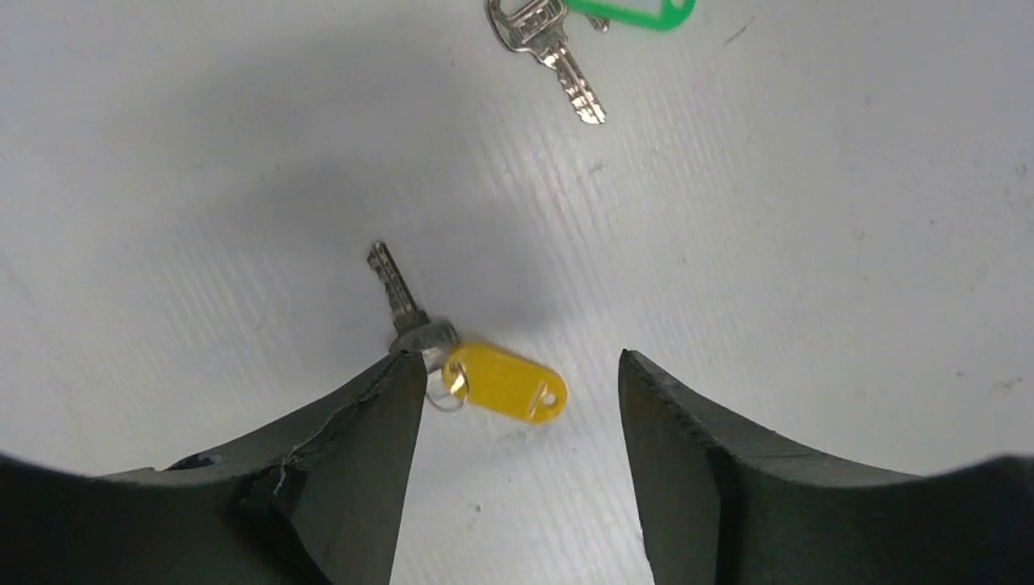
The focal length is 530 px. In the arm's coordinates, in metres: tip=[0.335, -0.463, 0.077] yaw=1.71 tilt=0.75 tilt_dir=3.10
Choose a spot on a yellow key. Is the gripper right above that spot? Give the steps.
Yellow key: at (496, 380)
Where the gripper would land: (509, 347)
Offset right in the image: about -0.004 m
Offset up in the image: about -0.009 m
Image right, in the arm's axes = (cos(yaw), sin(yaw)) = (cos(1.71), sin(1.71)) = (-0.139, 0.990)
Image up, in the arm's axes = (-sin(yaw), cos(yaw)) = (-0.990, -0.139)
Move = offset right * image right + offset up * image up = -0.004 * (-0.139, 0.990) + (-0.009) * (-0.990, -0.139) = (0.009, -0.003) m
Goal = tip + move = (0.335, -0.463) + (0.009, -0.003) = (0.344, -0.466) m
Distance to move = sqrt(0.009^2 + (-0.003)^2) = 0.009 m
Lined up (within 0.02 m)? 0.009 < 0.02, so yes
